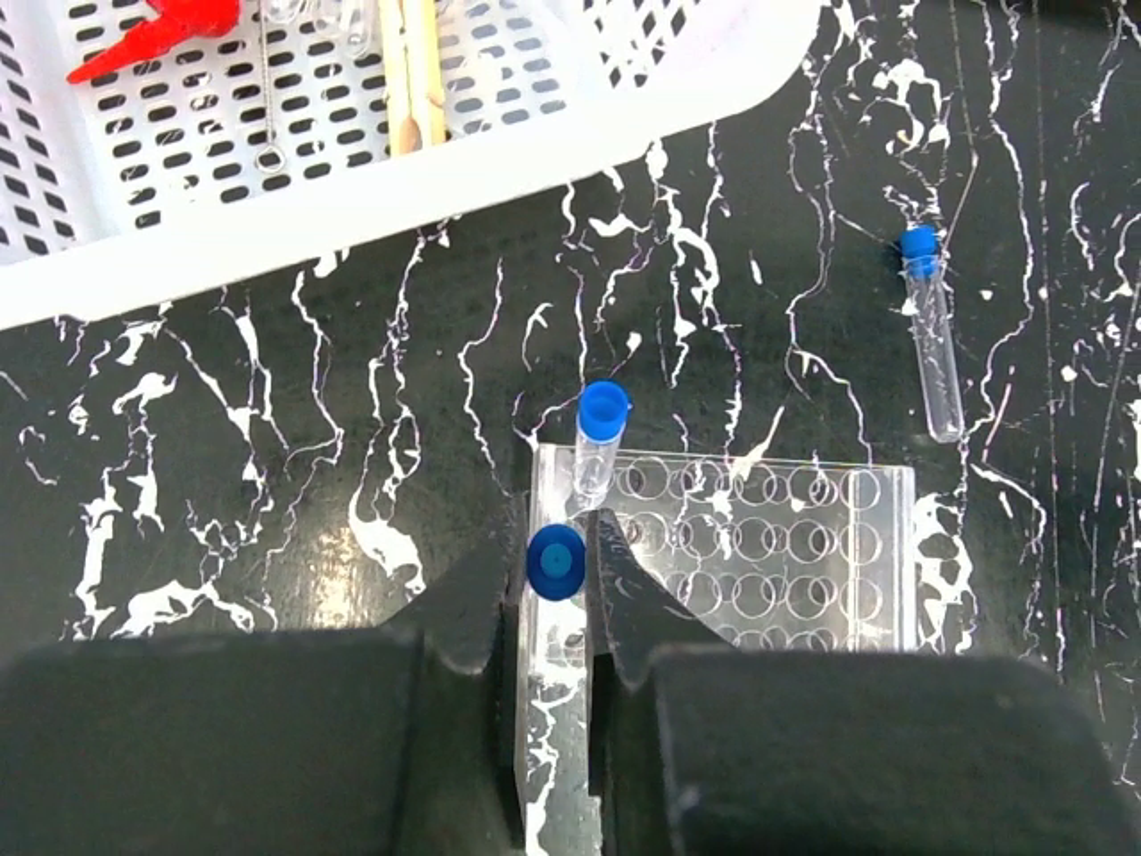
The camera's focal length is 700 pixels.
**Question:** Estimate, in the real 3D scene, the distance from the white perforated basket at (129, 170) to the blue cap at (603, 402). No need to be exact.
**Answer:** around 21 centimetres

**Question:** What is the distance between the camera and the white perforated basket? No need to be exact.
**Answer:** around 25 centimetres

